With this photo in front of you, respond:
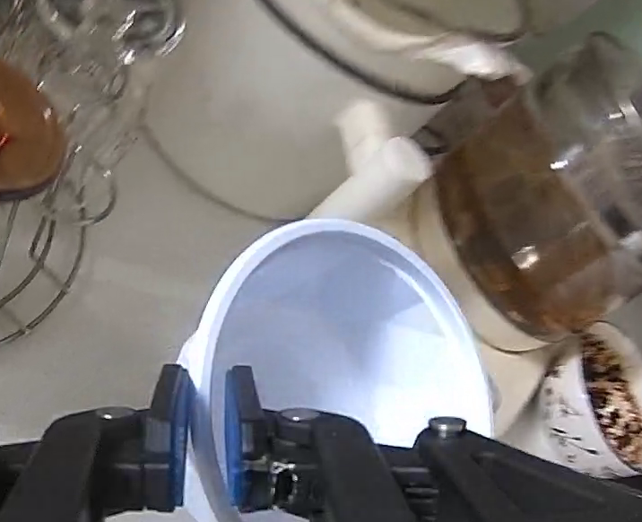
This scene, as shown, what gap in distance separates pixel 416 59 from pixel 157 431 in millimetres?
254

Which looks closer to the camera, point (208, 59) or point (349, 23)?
point (349, 23)

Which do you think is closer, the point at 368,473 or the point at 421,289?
the point at 368,473

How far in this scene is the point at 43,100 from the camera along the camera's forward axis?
202mm

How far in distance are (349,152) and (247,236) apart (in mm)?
102

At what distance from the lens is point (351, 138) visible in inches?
13.25

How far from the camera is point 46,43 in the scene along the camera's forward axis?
0.23 m

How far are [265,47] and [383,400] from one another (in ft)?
0.61

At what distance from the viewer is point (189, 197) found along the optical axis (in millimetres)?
398

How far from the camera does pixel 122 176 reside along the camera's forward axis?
0.38m

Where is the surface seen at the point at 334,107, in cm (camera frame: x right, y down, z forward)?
(0.8, -7.7, 33.6)

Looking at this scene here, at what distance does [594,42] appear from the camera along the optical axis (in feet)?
1.19

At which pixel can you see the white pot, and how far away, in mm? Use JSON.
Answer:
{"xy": [353, 22], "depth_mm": 297}

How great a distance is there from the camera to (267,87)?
0.34m

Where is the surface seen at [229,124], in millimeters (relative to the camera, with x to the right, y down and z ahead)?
(-49, -74, 360)

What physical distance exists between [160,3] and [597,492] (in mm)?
247

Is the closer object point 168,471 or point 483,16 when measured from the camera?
point 168,471

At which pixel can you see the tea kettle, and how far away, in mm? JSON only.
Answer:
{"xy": [568, 202], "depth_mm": 370}

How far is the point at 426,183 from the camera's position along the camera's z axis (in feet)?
1.51
